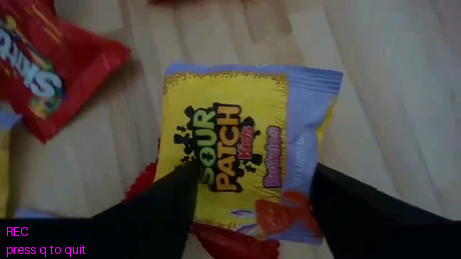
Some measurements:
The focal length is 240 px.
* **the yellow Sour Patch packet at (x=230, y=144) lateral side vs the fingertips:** left
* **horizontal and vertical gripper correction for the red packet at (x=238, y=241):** 0.8 cm to the left and 2.4 cm down
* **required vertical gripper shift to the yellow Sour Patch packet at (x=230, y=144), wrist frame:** 1.8 cm up
